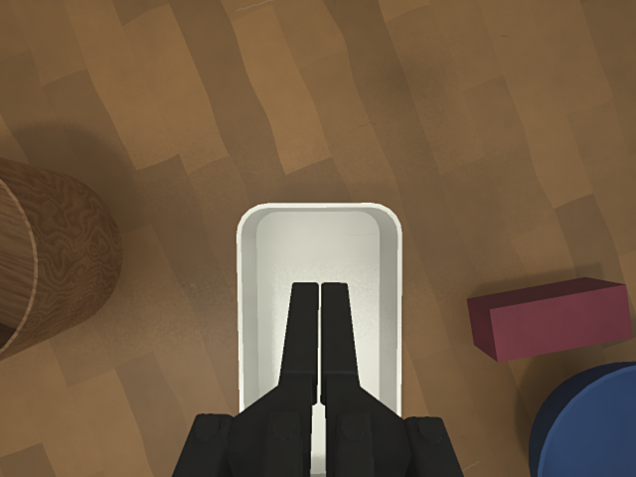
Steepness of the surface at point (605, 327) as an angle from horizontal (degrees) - 0°
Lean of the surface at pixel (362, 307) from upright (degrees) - 90°
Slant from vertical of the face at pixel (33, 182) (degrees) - 2°
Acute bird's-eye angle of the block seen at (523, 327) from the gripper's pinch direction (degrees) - 11°
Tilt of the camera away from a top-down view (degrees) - 3°
